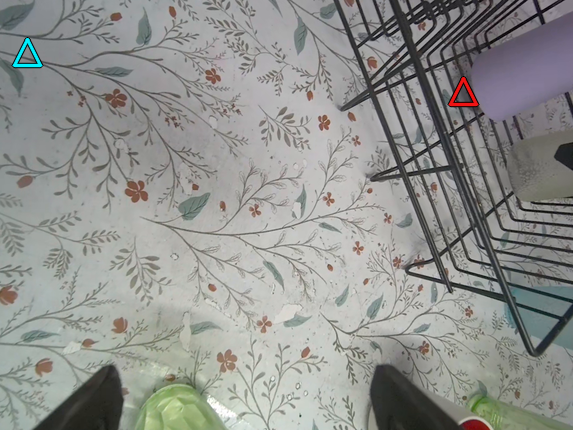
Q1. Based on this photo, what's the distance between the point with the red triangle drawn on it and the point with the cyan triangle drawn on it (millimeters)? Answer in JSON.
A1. {"value_mm": 506}

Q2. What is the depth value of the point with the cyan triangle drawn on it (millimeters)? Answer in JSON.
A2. {"value_mm": 200}

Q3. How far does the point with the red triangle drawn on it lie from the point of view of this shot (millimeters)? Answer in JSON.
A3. {"value_mm": 434}

